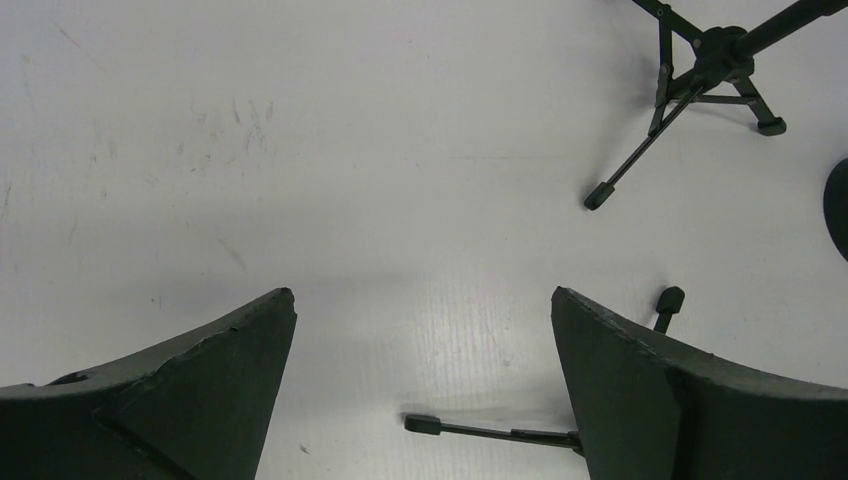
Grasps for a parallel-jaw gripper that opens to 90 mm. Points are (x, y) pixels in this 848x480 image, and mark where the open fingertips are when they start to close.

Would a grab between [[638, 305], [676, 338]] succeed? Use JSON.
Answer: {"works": true}

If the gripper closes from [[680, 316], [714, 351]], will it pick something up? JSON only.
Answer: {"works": false, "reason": "misses"}

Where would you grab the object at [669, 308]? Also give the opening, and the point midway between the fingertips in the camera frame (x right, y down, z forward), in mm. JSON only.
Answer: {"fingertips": [[648, 295], [682, 317]], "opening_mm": 32, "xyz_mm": [170, 44, 310]}

